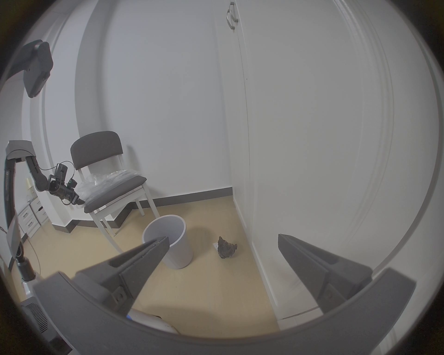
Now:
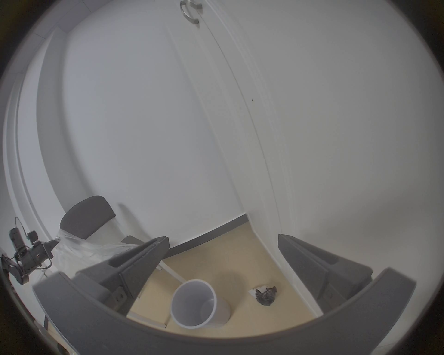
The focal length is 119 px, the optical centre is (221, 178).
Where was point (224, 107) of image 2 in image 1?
[235, 85]
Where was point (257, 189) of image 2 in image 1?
[242, 142]
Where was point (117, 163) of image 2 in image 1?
[138, 111]
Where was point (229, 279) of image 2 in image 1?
[201, 232]
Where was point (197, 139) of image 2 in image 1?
[211, 110]
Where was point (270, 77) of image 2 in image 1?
[253, 69]
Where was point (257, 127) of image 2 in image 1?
[246, 95]
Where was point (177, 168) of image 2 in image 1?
[187, 128]
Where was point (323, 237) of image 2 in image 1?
[268, 156]
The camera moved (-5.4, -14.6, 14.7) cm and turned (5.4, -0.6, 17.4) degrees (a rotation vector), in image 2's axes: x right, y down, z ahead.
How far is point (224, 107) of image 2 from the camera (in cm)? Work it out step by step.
Same point in image 1: (235, 85)
Lens distortion: too large to triangulate
Depth ≈ 27.0 cm
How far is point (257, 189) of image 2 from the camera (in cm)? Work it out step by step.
Same point in image 1: (242, 142)
Lens distortion: small
Corrected for the turn = (242, 142) rotated by (-5.4, 0.6, -17.4) degrees = (233, 149)
Disparity in y = 149 − 189 = -40 px
Pixels from centre = 149 − 178 = -29 px
Depth = (focal length × move down − pixels from centre × move ahead) ÷ disparity = (119 × (-14.6) − (-29) × 14.7) ÷ (-40) = (-1737.4 − (-426.3)) ÷ (-40) = -1311.1 ÷ (-40) = 32.8 cm
